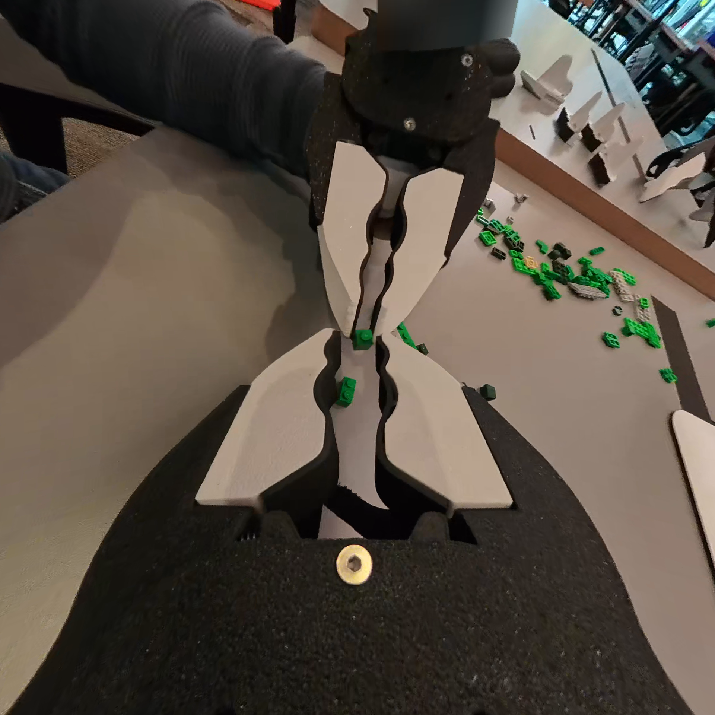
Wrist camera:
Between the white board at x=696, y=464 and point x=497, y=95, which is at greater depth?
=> point x=497, y=95
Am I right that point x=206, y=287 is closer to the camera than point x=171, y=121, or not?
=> yes
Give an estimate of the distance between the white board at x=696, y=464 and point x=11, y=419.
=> about 50.7 cm
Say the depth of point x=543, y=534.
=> about 5.8 cm
